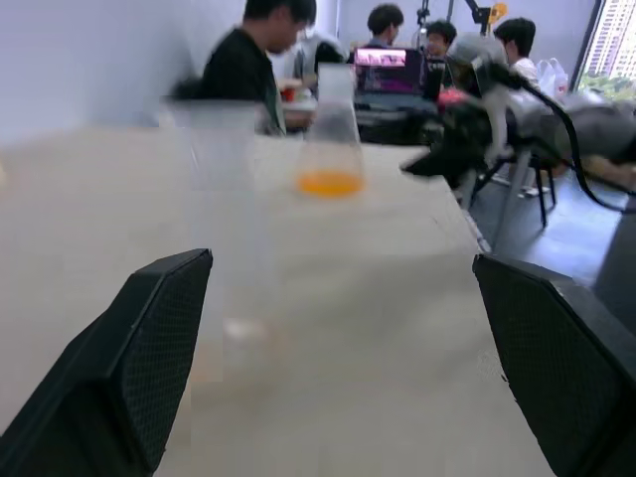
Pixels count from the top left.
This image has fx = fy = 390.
the point at x=160, y=421 z-depth: 6.9 centimeters
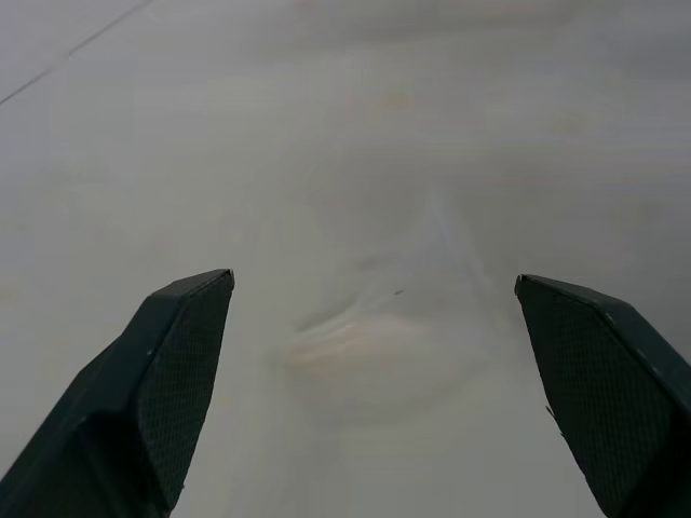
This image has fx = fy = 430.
the point at x=614, y=408 z-depth: 6.6 centimeters
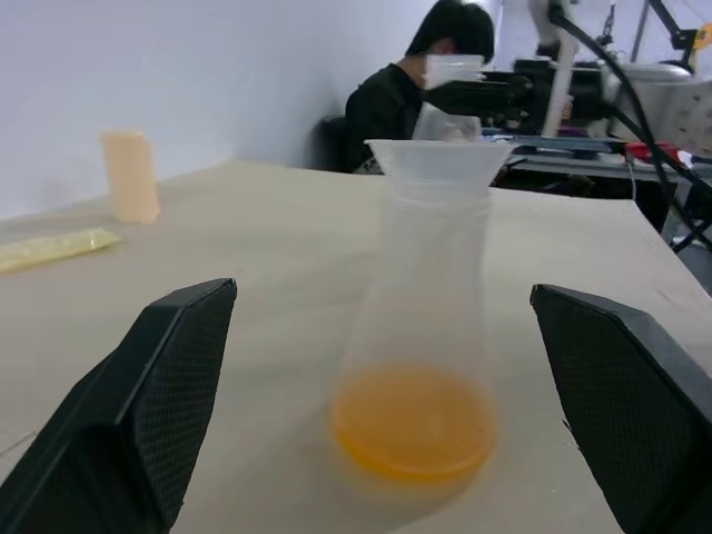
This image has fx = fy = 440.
the point at x=620, y=501 z-depth: 6.9 centimeters
